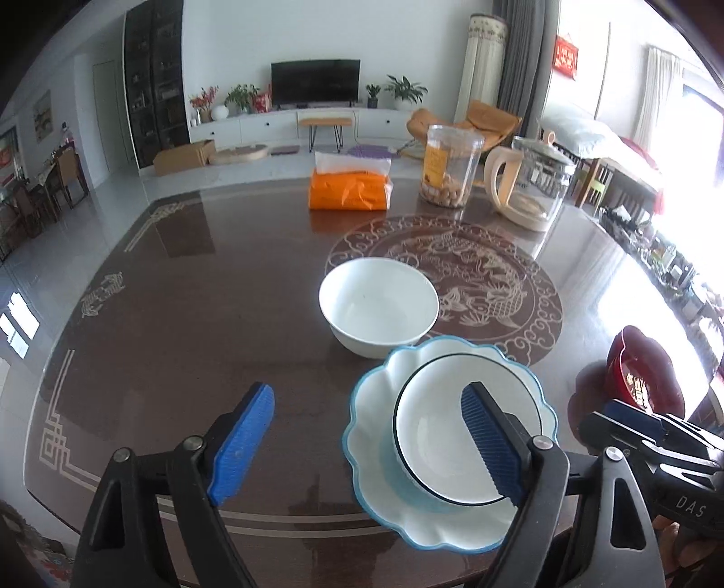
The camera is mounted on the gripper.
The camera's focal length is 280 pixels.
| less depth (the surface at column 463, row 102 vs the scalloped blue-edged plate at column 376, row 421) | scalloped blue-edged plate at column 376, row 421 |
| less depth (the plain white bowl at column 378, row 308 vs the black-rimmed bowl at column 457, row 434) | black-rimmed bowl |
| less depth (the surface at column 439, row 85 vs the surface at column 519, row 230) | surface at column 519, row 230 |
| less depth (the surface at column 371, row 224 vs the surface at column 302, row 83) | surface at column 371, row 224 |
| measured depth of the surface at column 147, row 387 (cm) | 22.8 |
